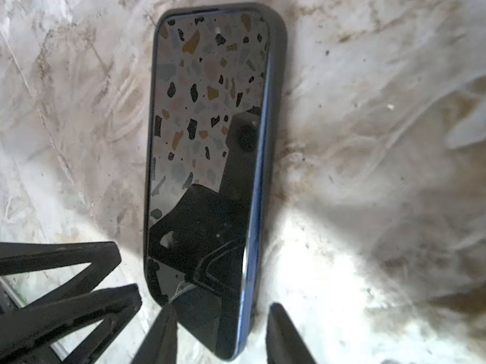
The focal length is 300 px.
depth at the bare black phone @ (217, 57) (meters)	0.129
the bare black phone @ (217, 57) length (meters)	0.149
